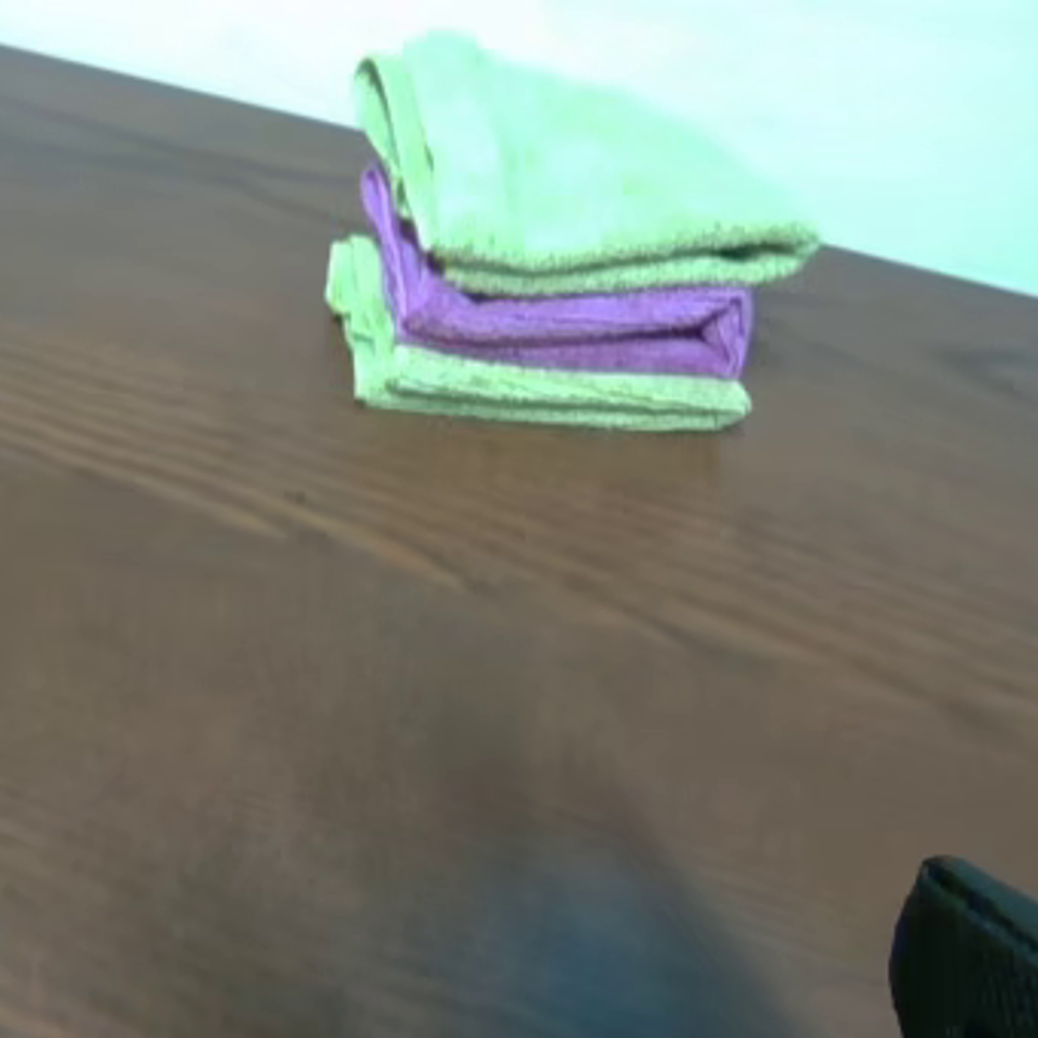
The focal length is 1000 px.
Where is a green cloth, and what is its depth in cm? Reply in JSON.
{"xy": [566, 196], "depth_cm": 35.1}
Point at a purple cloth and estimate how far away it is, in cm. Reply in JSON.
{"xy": [676, 331], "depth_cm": 37.6}
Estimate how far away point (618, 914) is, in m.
0.249
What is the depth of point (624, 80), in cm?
55.0
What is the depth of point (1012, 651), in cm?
34.2
